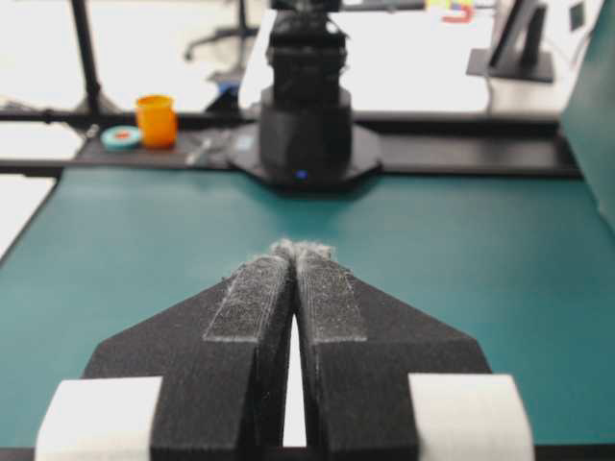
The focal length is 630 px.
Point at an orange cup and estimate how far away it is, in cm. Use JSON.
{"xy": [157, 119], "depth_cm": 91.3}
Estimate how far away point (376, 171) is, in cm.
88.1
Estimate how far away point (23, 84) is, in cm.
117.3
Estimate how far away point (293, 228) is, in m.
0.746
